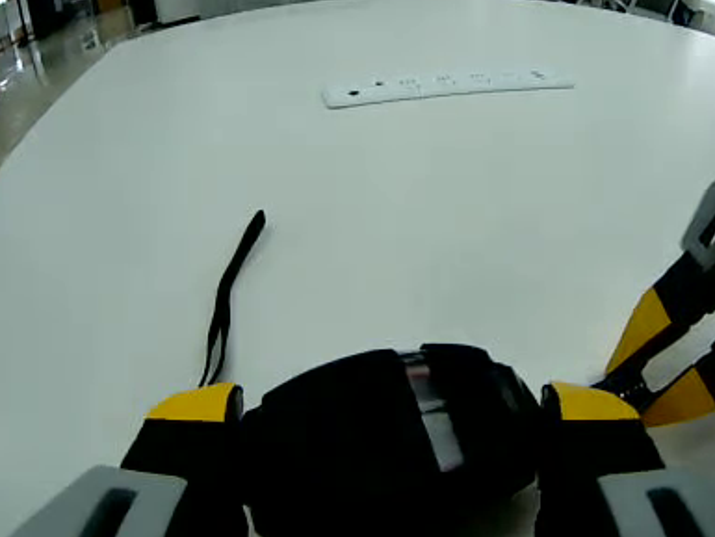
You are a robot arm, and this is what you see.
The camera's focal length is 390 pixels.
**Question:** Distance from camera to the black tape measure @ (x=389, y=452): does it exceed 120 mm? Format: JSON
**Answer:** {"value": false}

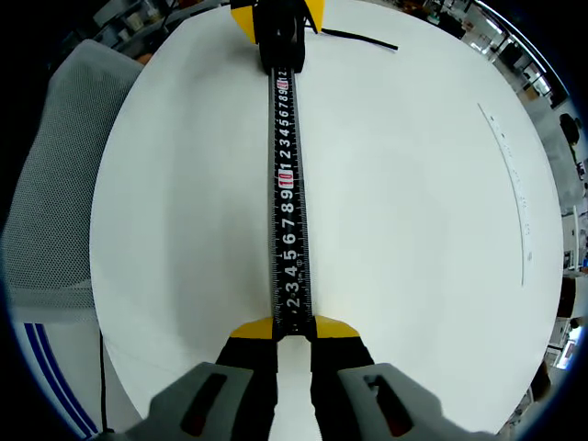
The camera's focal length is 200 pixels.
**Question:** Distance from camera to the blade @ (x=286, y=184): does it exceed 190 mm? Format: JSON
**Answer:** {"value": false}

